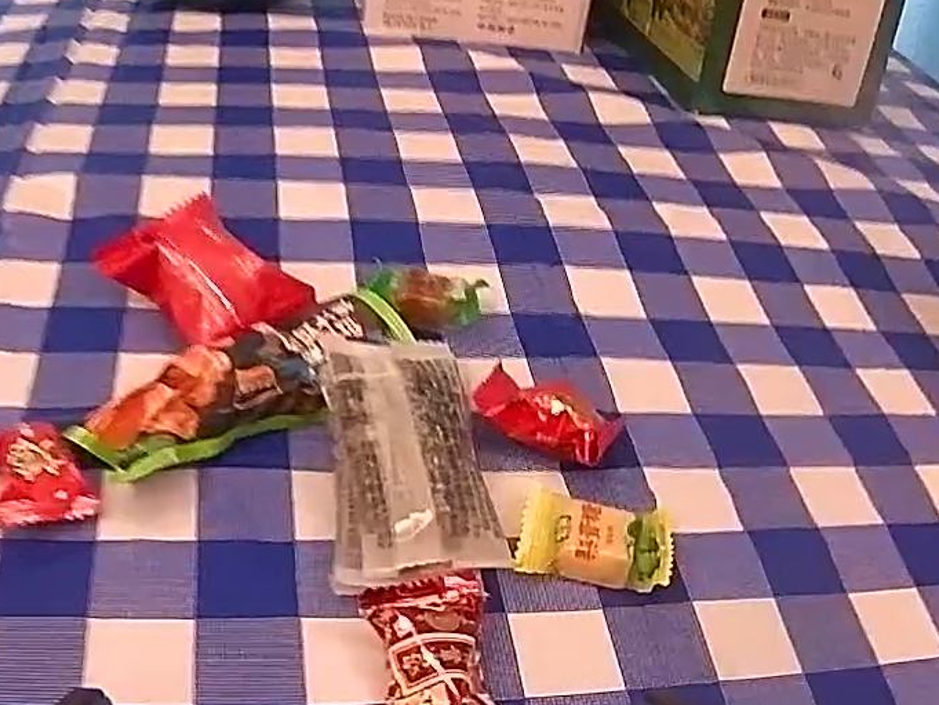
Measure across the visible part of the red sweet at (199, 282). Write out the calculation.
Real size: about 3.5 cm
Edge pixels: (168, 316), (239, 240)
Size in the image = sqrt((239 - 168)^2 + (316 - 240)^2) = 104 px
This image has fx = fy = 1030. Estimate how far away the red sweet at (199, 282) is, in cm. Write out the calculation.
Distance from the camera = focal length * real size / size in the image = 1030 * 3.5 / 104 = 34.7 cm
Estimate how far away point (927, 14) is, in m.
0.80
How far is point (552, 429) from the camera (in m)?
0.32
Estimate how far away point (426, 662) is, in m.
0.25
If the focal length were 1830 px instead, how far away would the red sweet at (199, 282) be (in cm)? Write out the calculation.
Distance from the camera = focal length * real size / size in the image = 1830 * 3.5 / 104 = 61.6 cm
